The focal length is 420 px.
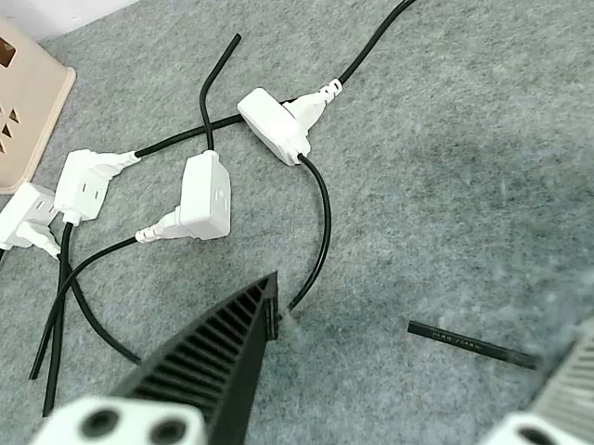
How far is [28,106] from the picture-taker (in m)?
0.37

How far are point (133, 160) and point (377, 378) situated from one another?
22.9 centimetres

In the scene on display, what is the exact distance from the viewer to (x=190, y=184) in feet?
0.82

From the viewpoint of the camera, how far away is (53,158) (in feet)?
1.24

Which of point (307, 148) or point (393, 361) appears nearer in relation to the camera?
point (393, 361)

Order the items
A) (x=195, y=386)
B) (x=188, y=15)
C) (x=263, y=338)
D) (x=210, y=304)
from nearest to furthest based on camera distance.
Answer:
(x=195, y=386), (x=263, y=338), (x=210, y=304), (x=188, y=15)

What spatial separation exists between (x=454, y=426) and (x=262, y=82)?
243 mm

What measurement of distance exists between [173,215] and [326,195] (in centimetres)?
9.3

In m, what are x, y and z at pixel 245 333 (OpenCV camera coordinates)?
(-0.013, 0.028, 0.108)

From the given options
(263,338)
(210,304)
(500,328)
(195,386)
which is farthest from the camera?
(210,304)

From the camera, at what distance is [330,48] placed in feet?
0.95

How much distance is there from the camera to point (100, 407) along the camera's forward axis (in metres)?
0.07

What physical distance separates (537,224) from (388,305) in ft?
0.25

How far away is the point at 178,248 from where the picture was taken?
27.0cm

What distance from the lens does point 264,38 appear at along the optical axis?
0.32 m

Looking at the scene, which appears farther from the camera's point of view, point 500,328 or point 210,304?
point 210,304

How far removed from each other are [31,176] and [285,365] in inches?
12.12

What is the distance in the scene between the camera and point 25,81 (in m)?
0.37

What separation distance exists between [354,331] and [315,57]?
0.19m

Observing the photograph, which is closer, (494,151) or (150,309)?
(494,151)

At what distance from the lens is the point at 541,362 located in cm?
16.7

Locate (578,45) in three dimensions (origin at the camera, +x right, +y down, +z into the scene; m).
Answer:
(0.146, -0.092, 0.216)

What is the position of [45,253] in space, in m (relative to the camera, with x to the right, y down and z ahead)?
(-0.194, 0.023, 0.325)
